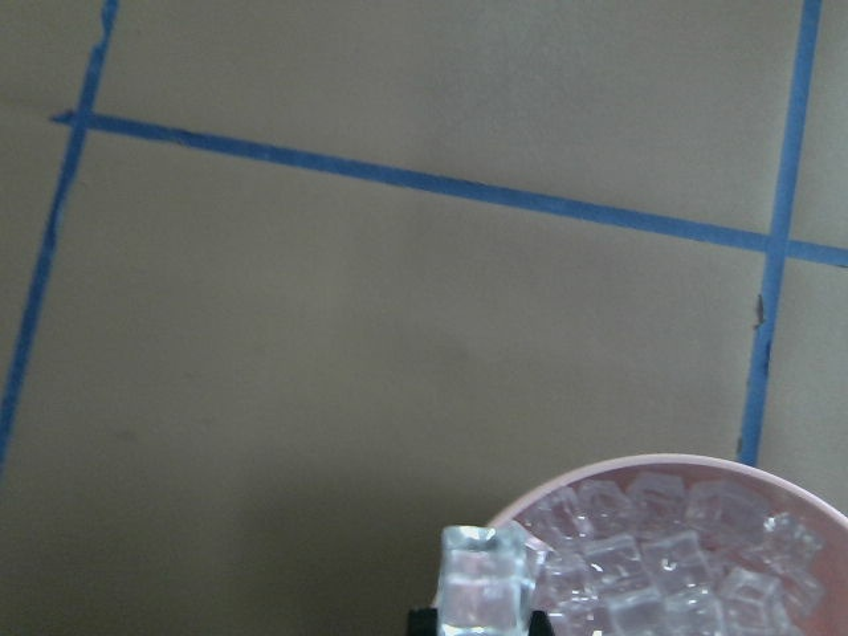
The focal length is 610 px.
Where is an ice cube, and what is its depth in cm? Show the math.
Position in the image: (484, 591)
Opposite edges: (439, 581), (531, 581)
Size in pixels = 531 - 439 = 92 px
True size ≈ 2.5 cm
Depth = focal length * true size / size in pixels = 610 * 2.5 / 92 = 16.6 cm
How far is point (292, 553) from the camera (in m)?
0.33
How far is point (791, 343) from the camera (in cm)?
33.1
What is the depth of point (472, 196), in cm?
34.8
